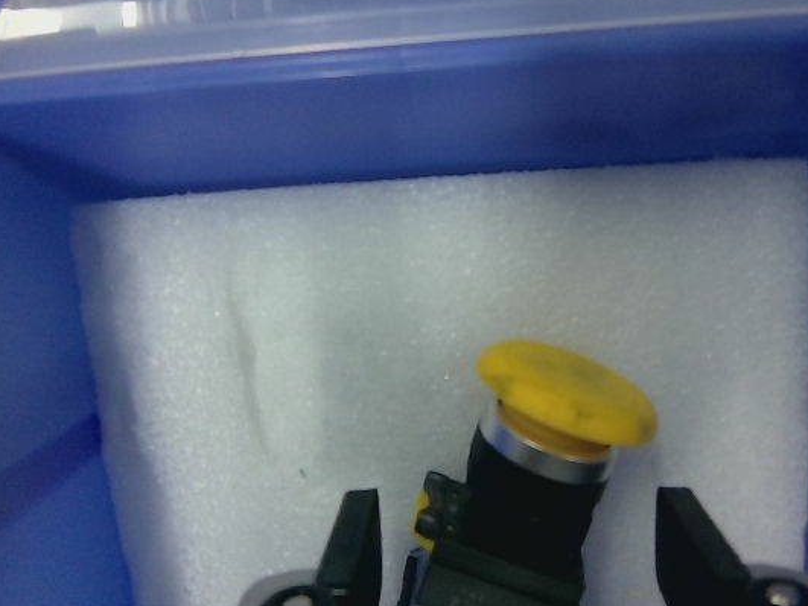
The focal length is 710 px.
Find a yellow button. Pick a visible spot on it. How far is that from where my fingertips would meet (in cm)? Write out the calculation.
Where the fingertips would meet: at (515, 525), depth ≈ 16.0 cm
Yellow button: at (556, 387), depth ≈ 13.4 cm
Ahead = object depth − fingertip depth = 13.4 − 16.0 = -2.6 cm
Right of the fingertips ≈ 0.6 cm
Down from the fingertips ≈ -3.6 cm
Straight-line distance = √(ahead² + right² + down²) = √((-2.6)² + 0.6² + (-3.6)²) = 4.5 cm
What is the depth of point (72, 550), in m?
0.162
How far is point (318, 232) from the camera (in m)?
0.165
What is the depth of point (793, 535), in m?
0.170
